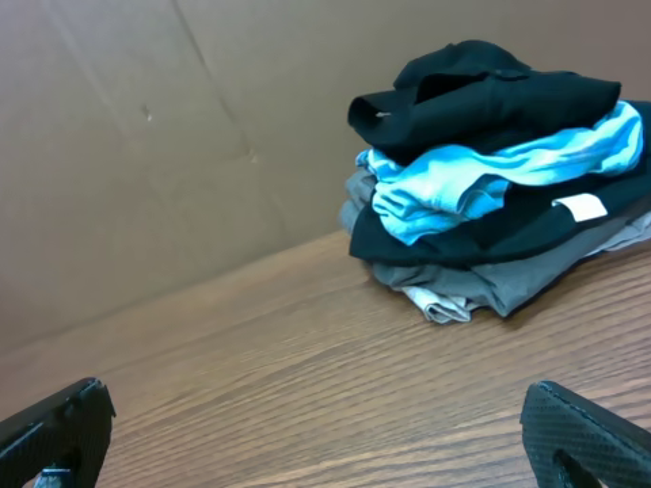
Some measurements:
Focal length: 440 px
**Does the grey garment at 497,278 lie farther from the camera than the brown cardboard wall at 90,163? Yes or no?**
No.

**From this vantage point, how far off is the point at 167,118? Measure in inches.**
Approximately 22.9 inches.

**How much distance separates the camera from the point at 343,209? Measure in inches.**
Approximately 22.5 inches.

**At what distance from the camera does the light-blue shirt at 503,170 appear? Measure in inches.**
Approximately 14.1 inches.

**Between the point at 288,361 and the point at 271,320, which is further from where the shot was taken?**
The point at 271,320.

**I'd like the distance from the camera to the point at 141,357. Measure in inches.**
Approximately 21.3 inches.

